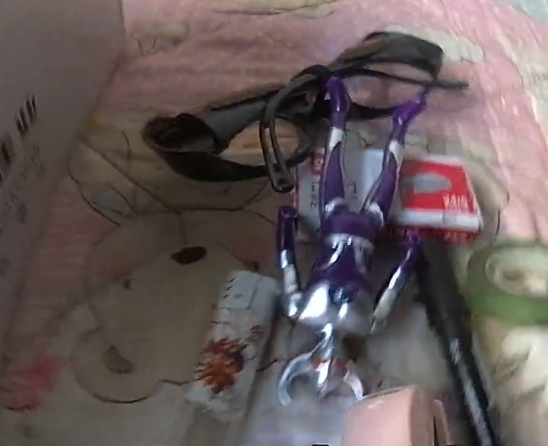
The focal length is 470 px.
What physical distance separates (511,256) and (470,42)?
17.8 centimetres

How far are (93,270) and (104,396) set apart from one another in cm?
4.6

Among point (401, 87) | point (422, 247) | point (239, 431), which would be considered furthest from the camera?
point (401, 87)

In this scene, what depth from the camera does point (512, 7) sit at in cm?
33.1

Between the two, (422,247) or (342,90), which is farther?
(342,90)

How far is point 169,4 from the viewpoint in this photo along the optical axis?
0.900ft

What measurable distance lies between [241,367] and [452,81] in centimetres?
17.9

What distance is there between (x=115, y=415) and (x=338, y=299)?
0.078 m

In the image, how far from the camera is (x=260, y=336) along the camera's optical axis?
0.463 ft

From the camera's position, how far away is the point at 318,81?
18.7 centimetres

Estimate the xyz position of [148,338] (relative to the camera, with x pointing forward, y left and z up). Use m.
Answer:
(0.147, 0.042, -0.035)

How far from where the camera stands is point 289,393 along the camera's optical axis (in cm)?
13.7

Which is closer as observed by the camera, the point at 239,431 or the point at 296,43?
the point at 239,431

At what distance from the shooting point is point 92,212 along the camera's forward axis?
176mm

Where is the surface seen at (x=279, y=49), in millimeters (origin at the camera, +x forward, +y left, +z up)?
(246, 1, 95)

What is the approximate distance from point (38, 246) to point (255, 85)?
0.402ft

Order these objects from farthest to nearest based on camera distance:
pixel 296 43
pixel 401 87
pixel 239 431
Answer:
pixel 296 43
pixel 401 87
pixel 239 431

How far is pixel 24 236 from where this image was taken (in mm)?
159

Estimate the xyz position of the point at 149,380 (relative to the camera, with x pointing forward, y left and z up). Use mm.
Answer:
(138, 41, -46)

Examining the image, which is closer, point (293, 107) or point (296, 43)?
point (293, 107)

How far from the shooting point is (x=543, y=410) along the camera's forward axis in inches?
5.31

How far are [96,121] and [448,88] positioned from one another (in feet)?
0.560

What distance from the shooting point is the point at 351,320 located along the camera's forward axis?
0.137m
